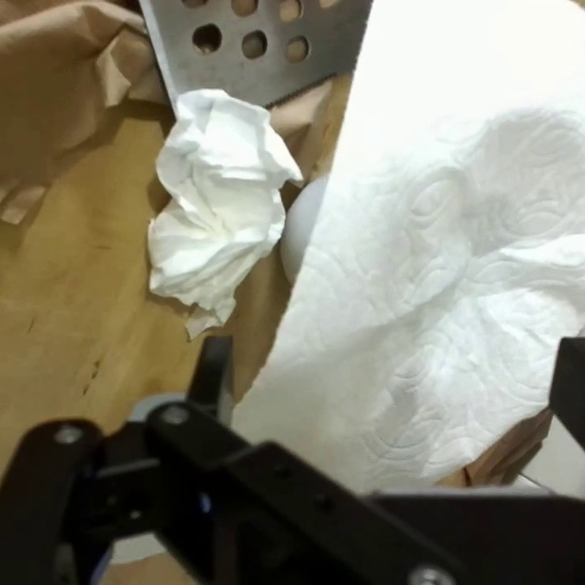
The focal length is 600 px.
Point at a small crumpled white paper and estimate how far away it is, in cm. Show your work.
Location: (220, 202)
Opposite edges: (184, 304), (250, 104)
Apparent size = sqrt((250 - 184)^2 + (304 - 104)^2) = 211 px
True size ≈ 8.8 cm
Distance from the camera = focal length * true size / apparent size = 600 * 8.8 / 211 = 25.0 cm
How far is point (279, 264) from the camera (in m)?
0.306
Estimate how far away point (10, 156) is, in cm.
21.2
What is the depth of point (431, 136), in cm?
20.9
